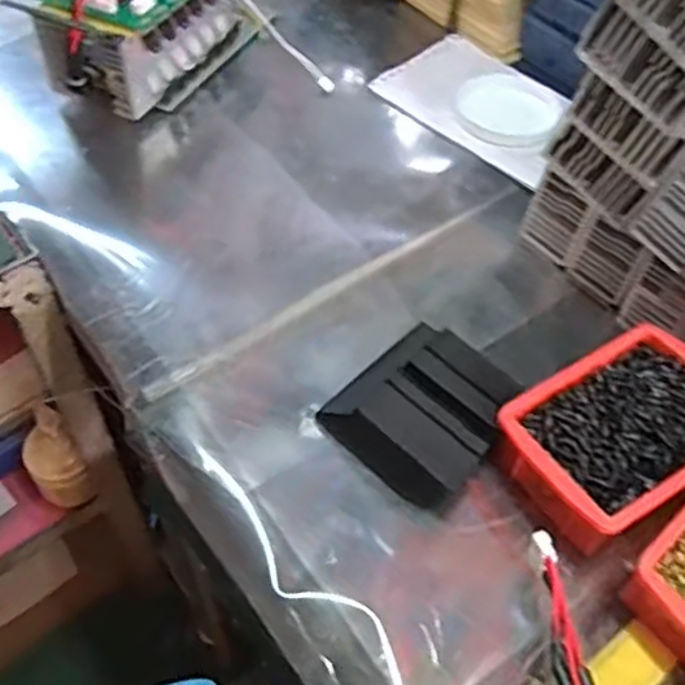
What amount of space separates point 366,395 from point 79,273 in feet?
0.826

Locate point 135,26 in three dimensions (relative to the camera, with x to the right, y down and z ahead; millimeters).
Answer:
(-180, -274, 638)

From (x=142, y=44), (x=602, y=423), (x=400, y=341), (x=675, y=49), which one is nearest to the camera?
(x=675, y=49)

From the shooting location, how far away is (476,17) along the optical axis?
78.0cm

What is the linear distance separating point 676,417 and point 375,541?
208 mm

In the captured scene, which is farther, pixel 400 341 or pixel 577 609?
pixel 400 341

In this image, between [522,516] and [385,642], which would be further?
[522,516]

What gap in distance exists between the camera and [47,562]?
964 mm

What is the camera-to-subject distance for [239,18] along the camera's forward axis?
2.499 feet

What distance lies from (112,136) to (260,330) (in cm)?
27.0

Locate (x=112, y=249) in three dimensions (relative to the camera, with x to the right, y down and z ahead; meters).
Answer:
(-0.184, -0.074, 0.599)

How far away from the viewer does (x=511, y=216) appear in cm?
67.7

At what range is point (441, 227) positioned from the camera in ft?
2.143

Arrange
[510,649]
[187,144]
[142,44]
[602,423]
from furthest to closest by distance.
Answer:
[187,144] → [142,44] → [602,423] → [510,649]

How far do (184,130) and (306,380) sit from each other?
0.331 meters

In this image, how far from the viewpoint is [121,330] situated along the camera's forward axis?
1.839 feet

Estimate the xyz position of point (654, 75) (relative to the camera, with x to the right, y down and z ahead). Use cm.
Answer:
(18.3, -15.6, 44.1)

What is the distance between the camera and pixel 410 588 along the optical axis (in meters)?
0.469

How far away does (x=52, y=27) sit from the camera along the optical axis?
0.658 metres

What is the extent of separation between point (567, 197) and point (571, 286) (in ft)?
0.274

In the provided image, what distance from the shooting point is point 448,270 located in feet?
2.051

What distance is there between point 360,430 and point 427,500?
61mm

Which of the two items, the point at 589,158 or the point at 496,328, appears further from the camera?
the point at 496,328
